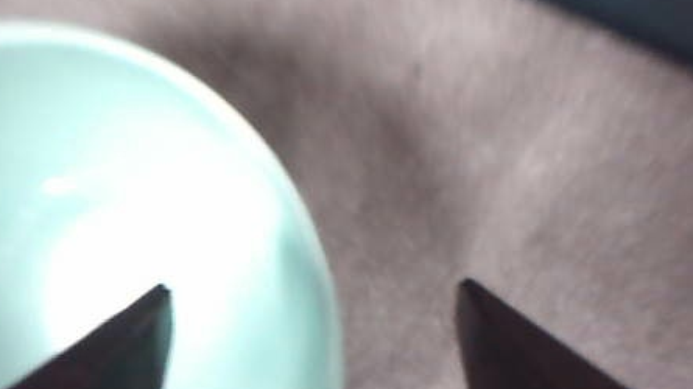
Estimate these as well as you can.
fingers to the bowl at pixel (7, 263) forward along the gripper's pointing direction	4.7 centimeters
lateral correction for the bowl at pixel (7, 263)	left
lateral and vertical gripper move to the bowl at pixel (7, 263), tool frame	7.6 centimeters left, 2.0 centimeters down
